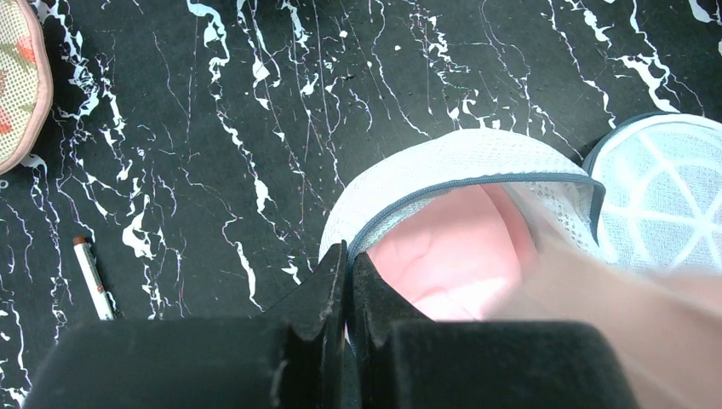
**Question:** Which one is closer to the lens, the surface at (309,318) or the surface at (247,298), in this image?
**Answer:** the surface at (309,318)

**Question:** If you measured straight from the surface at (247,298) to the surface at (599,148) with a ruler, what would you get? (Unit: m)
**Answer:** roughly 0.298 metres

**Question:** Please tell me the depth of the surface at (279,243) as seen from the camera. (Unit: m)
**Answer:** roughly 0.312 metres

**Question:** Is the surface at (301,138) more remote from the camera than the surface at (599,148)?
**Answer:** yes

